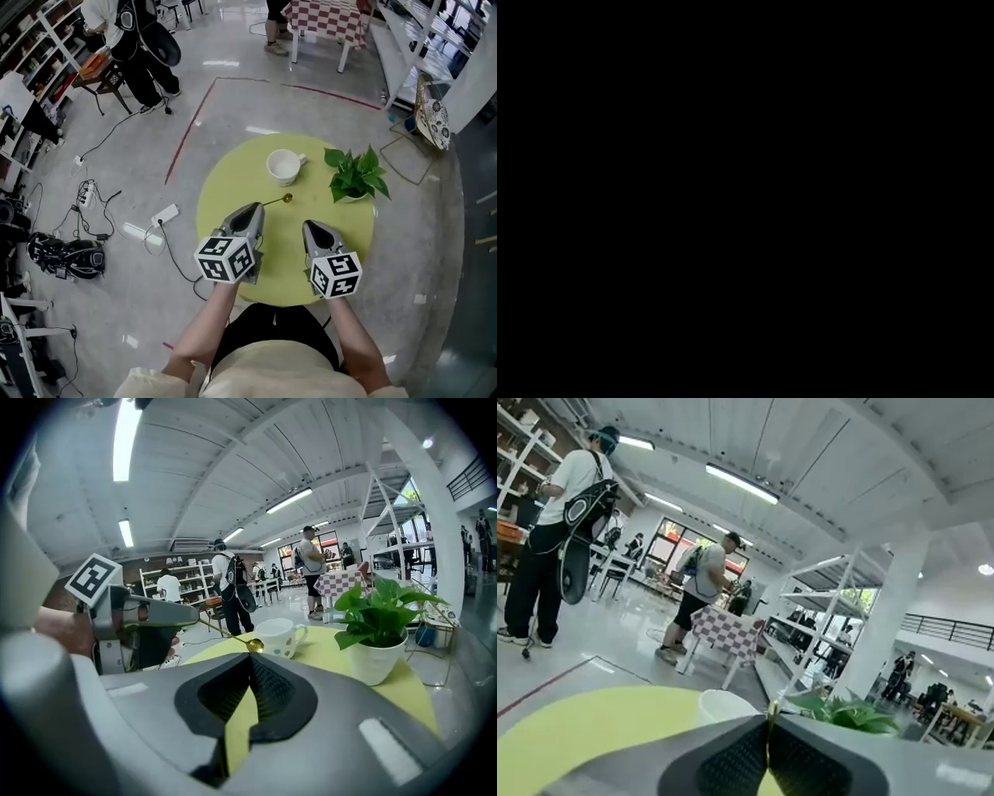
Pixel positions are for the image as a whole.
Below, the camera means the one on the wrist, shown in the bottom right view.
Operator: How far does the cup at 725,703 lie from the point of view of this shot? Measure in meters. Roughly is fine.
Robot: Roughly 0.27 meters.
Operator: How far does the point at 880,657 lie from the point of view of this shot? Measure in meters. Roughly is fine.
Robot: Roughly 1.42 meters.
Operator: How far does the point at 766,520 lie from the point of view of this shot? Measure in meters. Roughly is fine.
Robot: Roughly 3.99 meters.
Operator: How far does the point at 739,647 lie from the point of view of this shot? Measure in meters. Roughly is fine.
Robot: Roughly 1.87 meters.
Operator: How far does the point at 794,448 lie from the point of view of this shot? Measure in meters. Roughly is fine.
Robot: Roughly 1.87 meters.
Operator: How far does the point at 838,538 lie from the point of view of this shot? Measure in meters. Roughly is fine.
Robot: Roughly 2.86 meters.
